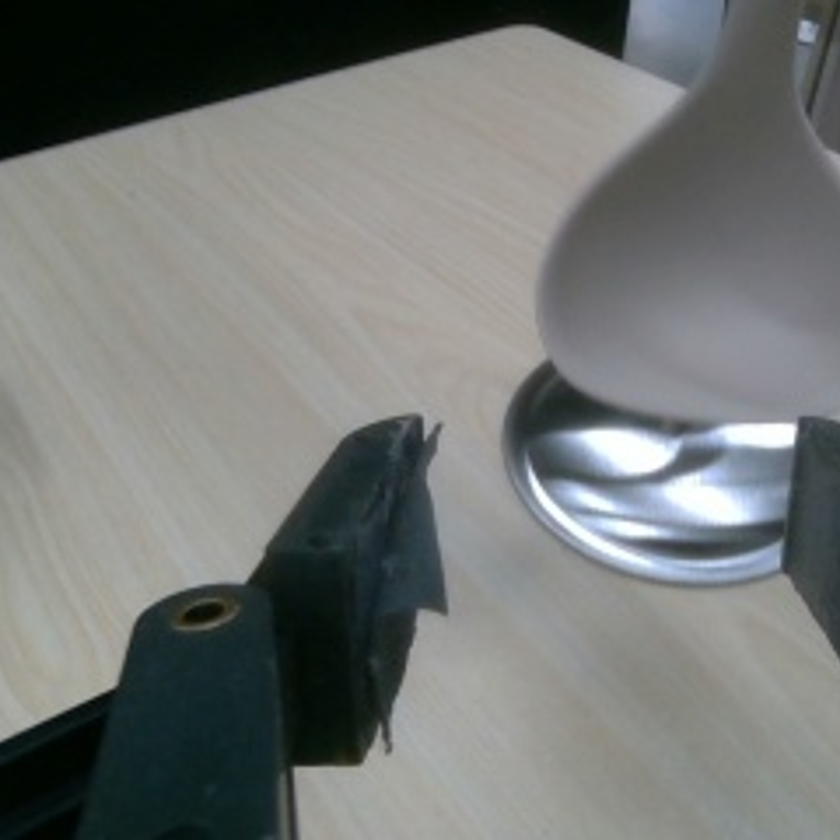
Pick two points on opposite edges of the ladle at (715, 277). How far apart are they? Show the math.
Physical size ≈ 9.0 cm
Endpoints: (715, 50), (715, 421)
Size in the image = 421 − 50 = 371 px
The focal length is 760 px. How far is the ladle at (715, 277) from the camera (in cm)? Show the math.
Depth = focal length × physical size / size in the image = 760 × 9.0 / 371 = 18.4 cm
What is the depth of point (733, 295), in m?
0.202
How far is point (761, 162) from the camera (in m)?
0.186
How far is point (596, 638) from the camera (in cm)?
26.3
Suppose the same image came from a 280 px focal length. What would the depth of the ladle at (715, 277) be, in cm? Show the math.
Depth = focal length × physical size / size in the image = 280 × 9.0 / 371 = 6.8 cm
